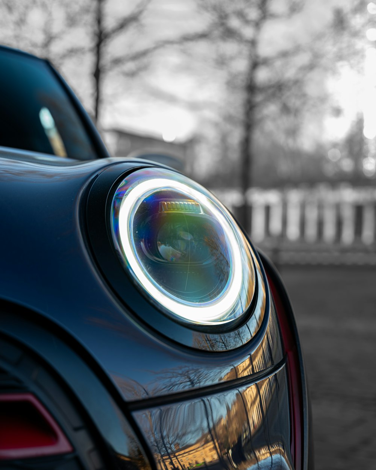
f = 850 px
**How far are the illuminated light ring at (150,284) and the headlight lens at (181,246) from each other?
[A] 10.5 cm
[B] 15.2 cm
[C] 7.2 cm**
[C] 7.2 cm

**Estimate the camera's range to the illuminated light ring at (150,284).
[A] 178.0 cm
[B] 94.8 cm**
[B] 94.8 cm

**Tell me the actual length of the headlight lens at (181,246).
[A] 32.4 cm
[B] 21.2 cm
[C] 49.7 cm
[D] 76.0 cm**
[B] 21.2 cm

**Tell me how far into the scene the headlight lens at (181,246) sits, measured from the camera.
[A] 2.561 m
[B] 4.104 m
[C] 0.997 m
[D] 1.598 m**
[C] 0.997 m

